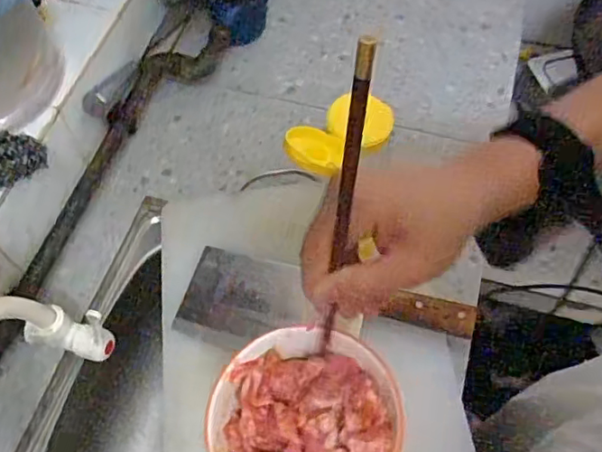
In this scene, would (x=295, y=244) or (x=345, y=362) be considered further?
(x=295, y=244)

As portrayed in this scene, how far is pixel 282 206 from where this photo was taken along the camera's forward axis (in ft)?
2.106

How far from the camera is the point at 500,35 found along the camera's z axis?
0.811 m

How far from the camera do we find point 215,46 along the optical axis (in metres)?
0.737

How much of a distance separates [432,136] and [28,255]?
493 mm

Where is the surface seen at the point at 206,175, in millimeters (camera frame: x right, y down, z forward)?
(-114, -60, 684)

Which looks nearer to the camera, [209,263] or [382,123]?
[382,123]

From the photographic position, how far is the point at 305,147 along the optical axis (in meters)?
0.430

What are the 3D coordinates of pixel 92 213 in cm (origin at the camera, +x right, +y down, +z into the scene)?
(-22.7, -1.3, 61.4)

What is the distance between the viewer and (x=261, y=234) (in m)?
0.628

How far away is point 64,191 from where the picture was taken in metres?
0.607

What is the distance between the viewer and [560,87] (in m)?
0.902

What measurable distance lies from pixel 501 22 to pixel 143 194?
21.70 inches

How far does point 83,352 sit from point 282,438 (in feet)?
0.888

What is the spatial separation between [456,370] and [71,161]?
0.456 metres

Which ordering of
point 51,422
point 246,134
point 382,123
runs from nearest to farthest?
point 382,123 → point 51,422 → point 246,134

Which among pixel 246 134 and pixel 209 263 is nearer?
pixel 209 263

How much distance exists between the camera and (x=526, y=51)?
0.854 m

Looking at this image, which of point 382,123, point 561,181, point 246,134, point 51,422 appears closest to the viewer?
point 561,181

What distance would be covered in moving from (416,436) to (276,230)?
253 mm

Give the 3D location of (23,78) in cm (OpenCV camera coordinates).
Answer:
(-26.3, -14.0, 53.3)

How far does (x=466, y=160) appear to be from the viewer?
34.6 cm

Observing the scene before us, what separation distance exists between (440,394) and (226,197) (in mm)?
306
